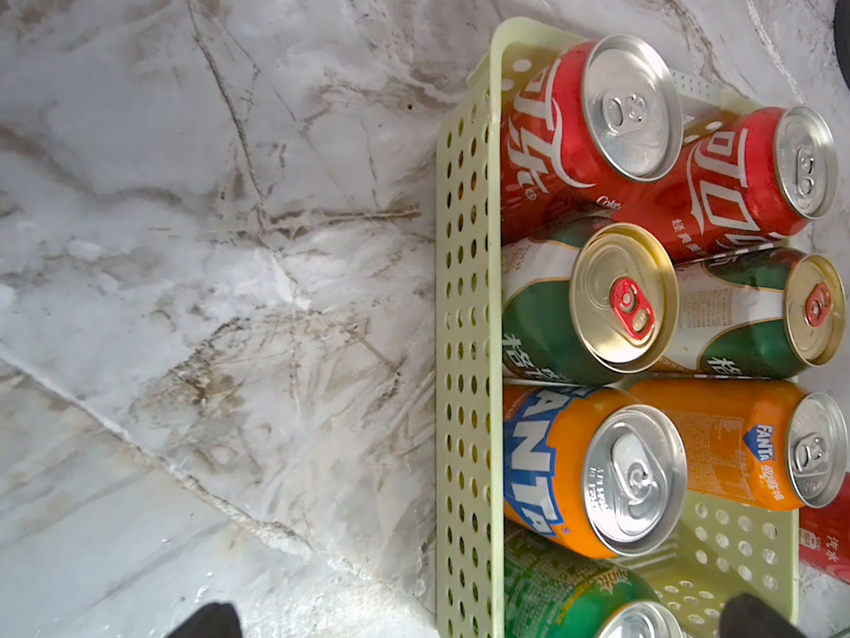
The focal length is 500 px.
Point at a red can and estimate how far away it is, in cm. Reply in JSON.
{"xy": [750, 181], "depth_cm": 24.2}
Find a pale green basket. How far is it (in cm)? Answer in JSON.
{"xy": [731, 550], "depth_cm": 32.8}
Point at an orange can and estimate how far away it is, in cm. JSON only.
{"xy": [765, 433], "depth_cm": 24.7}
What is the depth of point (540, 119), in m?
0.193
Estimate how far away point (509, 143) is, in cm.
21.1
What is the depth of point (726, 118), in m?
0.271
